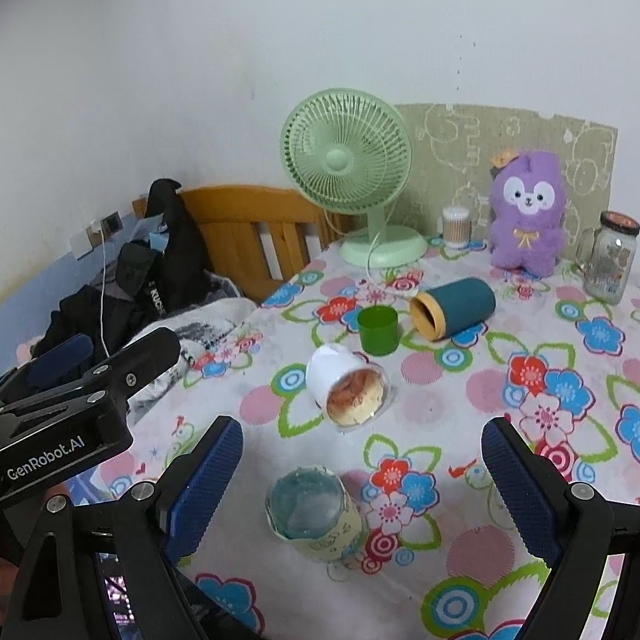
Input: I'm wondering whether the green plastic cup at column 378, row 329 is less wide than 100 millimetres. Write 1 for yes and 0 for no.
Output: 1
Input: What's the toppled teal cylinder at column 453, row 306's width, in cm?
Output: 6.7 centimetres.
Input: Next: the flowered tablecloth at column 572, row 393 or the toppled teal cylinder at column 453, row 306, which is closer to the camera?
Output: The flowered tablecloth.
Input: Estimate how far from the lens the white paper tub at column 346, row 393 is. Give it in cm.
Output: 38.4 centimetres.
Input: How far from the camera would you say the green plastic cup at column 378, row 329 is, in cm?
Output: 40.8 centimetres.
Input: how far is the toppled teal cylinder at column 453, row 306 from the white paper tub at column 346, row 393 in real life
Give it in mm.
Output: 174 millimetres.
